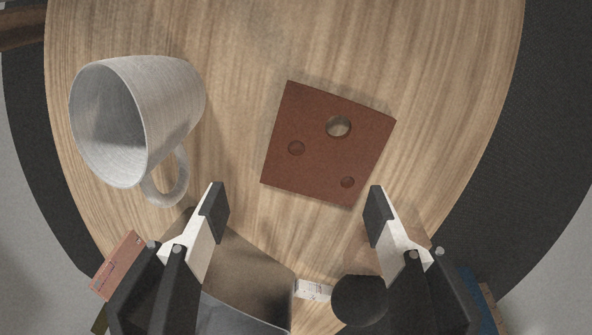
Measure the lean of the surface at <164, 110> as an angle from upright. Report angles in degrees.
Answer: 1°
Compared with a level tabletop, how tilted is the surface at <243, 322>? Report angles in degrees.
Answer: 90°
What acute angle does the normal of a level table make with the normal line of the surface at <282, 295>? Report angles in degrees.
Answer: 90°
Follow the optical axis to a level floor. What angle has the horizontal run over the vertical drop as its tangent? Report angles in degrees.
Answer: 29°
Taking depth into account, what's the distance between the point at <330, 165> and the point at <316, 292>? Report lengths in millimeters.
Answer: 184 mm
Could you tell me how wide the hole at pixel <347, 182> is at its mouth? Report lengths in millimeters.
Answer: 12 mm
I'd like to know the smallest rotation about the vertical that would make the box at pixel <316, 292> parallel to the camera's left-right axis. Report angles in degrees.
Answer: 22°
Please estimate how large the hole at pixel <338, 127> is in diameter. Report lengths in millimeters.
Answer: 19 mm
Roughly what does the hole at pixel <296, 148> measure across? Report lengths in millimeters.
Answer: 13 mm
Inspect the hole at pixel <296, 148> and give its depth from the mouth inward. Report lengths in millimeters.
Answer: 3 mm
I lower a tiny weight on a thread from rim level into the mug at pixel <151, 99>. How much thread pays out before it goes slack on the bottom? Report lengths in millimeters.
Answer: 74 mm
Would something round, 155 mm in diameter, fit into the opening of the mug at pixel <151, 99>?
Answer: no
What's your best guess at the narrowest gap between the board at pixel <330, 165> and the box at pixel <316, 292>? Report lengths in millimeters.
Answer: 139 mm
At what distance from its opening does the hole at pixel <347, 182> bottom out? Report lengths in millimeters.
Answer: 3 mm
